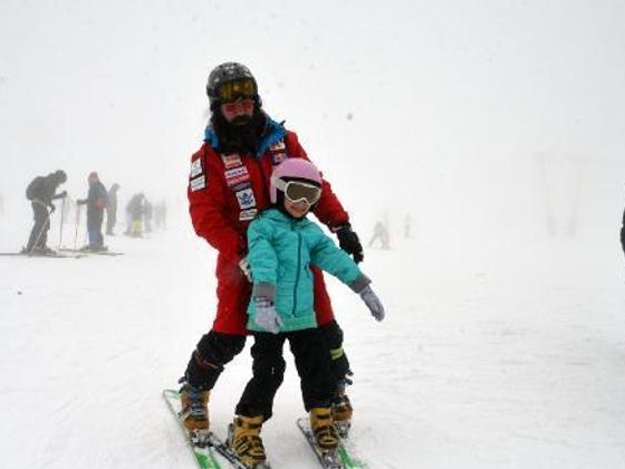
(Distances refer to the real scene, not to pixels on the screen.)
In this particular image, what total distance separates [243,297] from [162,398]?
151 centimetres

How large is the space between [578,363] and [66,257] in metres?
10.9

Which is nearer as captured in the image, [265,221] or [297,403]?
[265,221]

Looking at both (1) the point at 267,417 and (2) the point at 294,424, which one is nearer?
(1) the point at 267,417

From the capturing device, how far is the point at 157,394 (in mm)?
4181

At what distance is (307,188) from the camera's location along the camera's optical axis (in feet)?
9.56

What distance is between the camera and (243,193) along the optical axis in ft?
10.1

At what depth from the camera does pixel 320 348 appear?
3.02 meters

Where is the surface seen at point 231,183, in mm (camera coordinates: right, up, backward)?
(-446, 278, -3071)

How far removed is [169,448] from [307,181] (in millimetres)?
1743

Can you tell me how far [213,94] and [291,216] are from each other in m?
0.80

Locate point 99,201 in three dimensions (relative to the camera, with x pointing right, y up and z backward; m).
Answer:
(-5.35, 0.83, -13.99)

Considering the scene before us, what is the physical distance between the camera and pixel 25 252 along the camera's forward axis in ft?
41.6

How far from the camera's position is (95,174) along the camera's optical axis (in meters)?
14.2

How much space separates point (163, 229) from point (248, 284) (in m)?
29.1

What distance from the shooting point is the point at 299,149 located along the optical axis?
11.2 feet

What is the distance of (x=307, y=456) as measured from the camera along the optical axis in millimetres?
3143

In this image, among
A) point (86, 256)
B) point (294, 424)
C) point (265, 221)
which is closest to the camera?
point (265, 221)

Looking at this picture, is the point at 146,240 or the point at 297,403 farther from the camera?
the point at 146,240

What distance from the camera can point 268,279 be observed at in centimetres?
272

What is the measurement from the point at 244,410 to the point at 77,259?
10740 millimetres

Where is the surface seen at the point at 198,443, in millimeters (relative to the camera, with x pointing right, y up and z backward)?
(-644, -1175, -3099)

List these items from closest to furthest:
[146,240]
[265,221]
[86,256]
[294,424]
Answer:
[265,221] < [294,424] < [86,256] < [146,240]
